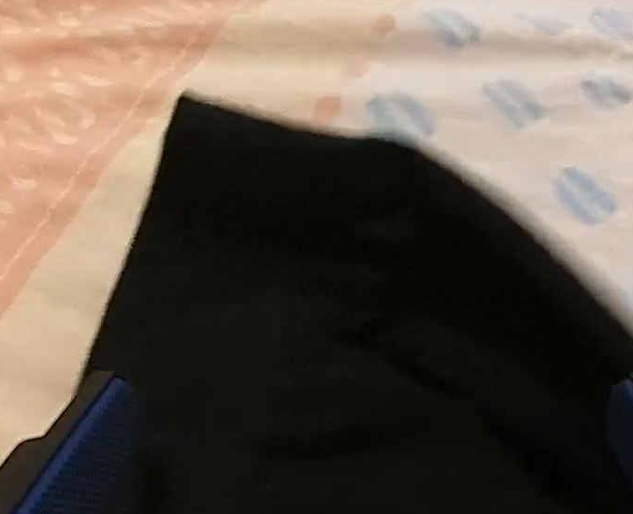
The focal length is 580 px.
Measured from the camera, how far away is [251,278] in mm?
183

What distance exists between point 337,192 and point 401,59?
95 mm

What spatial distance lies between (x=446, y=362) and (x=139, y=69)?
172 millimetres

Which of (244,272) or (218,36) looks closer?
(244,272)

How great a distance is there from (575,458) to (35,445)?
0.482 ft

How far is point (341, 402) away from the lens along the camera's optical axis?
16.6cm

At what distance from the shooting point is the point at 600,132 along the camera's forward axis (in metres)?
0.239

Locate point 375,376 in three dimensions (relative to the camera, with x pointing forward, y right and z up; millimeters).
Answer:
(172, 18, -36)

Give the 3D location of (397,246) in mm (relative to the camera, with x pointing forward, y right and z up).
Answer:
(187, 27, 3)

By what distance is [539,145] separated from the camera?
0.232 meters

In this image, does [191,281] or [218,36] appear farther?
[218,36]

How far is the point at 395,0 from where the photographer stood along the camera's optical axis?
271 mm

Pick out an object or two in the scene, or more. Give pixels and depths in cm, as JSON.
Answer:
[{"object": "black pants", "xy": [349, 327], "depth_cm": 17.9}, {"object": "bed", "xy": [106, 0], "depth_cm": 24.8}]

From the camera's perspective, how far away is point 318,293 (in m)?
0.183

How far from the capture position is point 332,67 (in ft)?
0.795

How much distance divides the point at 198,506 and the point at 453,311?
0.324 ft

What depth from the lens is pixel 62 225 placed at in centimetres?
19.0

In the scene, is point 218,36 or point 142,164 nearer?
point 142,164
